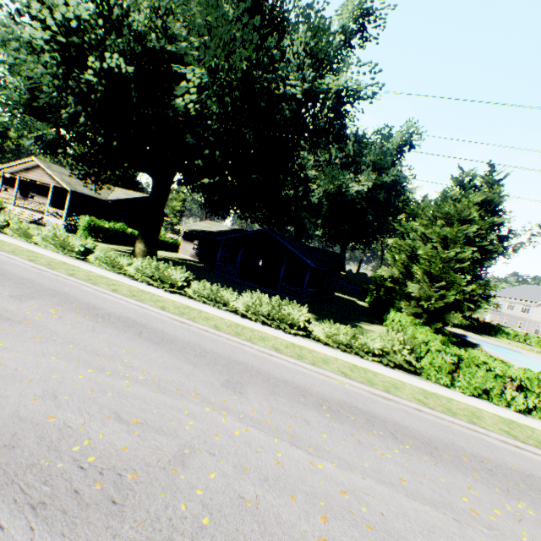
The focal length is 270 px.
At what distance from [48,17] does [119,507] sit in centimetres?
1755

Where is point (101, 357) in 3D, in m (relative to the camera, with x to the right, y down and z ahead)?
(-4.30, 2.20, 6.87)

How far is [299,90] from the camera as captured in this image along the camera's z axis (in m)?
14.7

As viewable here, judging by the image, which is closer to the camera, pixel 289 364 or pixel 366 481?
pixel 366 481

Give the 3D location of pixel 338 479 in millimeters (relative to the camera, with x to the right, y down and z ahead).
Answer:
(1250, 3843, 4969)

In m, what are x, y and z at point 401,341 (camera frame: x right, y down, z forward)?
(6.50, 3.56, 13.47)

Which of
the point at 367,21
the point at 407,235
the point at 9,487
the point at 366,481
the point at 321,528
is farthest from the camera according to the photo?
the point at 407,235

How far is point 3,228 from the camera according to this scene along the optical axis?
62.0 feet

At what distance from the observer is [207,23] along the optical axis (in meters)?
17.0

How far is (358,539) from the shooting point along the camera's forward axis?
3943 millimetres

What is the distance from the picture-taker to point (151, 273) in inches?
598

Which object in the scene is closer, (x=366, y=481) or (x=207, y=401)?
(x=366, y=481)

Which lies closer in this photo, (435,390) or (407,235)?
(435,390)

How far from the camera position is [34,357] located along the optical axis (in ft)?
20.1

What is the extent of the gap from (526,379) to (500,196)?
3875cm

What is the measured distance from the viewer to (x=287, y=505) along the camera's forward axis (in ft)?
13.7

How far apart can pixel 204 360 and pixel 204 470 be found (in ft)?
13.1

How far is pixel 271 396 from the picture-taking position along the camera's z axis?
23.7ft

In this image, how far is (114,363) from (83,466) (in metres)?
3.07

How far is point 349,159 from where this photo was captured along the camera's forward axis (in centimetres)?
3788

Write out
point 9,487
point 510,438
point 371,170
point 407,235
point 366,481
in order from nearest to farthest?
1. point 9,487
2. point 366,481
3. point 510,438
4. point 407,235
5. point 371,170

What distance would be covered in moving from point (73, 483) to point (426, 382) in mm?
12408

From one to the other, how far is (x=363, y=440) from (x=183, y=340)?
6.19m
